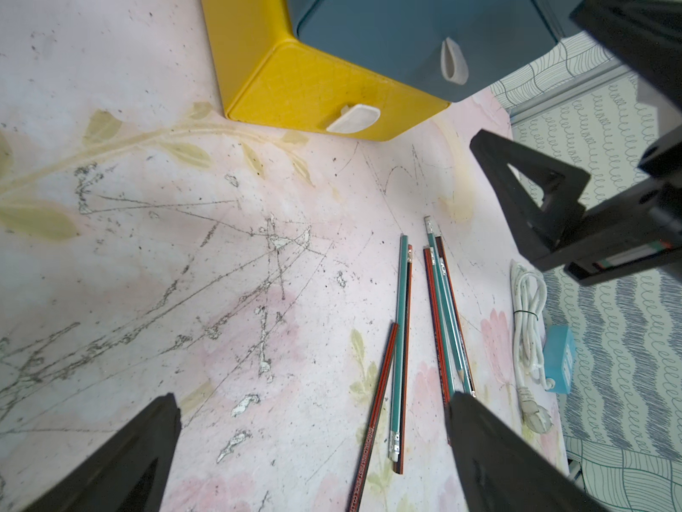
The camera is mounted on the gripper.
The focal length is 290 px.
How far off is pixel column 644, row 403 from whoever took this picture?
Answer: About 57.4 cm
Under 6 cm from the camera, pixel column 108, row 269? True or false?
Answer: False
How far does the camera sit from pixel column 527, row 466?
Answer: About 7.0 cm
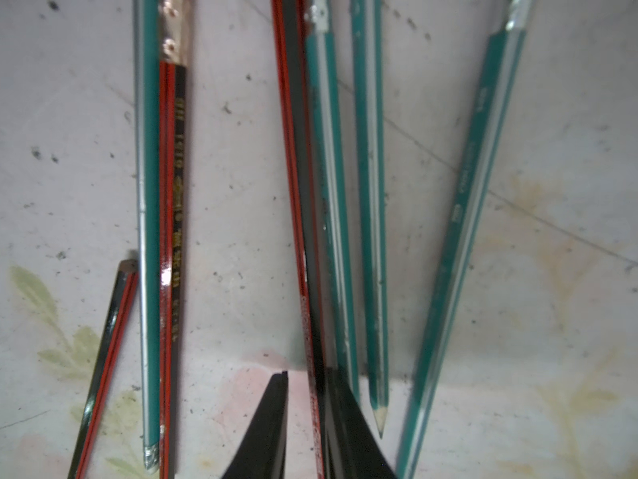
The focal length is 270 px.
How far off is the red-and-black pencil at column 296, row 187 from whoever took this picture?
Answer: About 8.0 cm
Under 12 cm from the camera, pixel column 94, row 131? True or false?
Answer: True
How far does the camera sit from pixel column 475, row 38?
Answer: About 6.7 cm
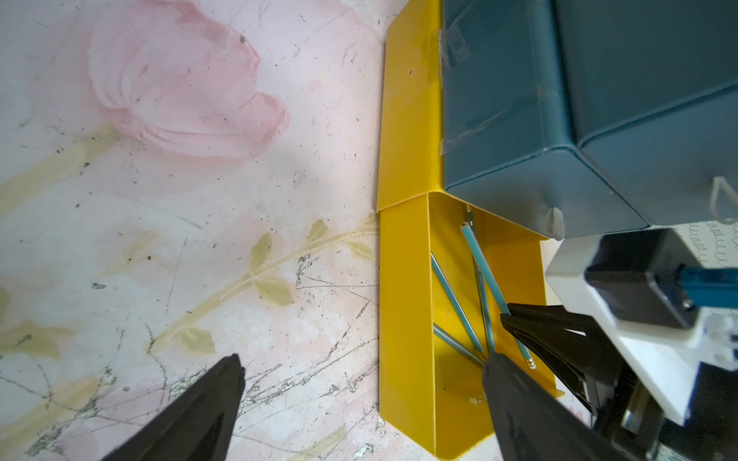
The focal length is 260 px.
How far off is the bench at column 159, row 239 from whoever took this picture?
Answer: About 14.8 cm
Under 10 cm from the camera, pixel column 232, row 212? True or false?
Answer: False
How far does the camera sit from pixel column 444, row 330?
Answer: About 26.6 cm
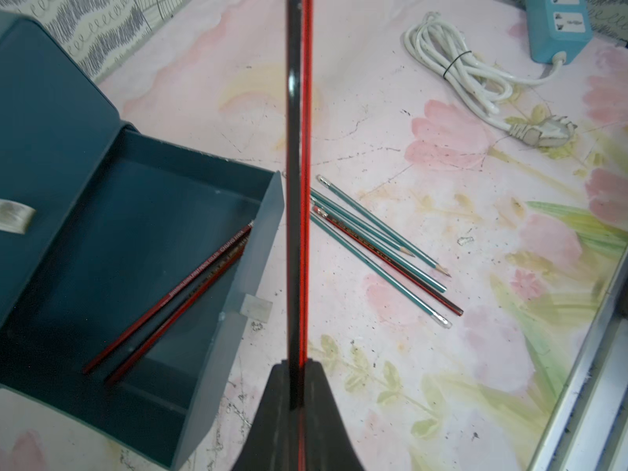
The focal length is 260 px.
How far off is the blue power strip at column 557, row 29 from whoever took this picture?
Answer: About 36.1 cm
Under 90 cm from the camera, pixel column 432, row 60? True or false?
Answer: True
How far does the camera sit from pixel column 470, row 325?
Answer: About 29.0 cm
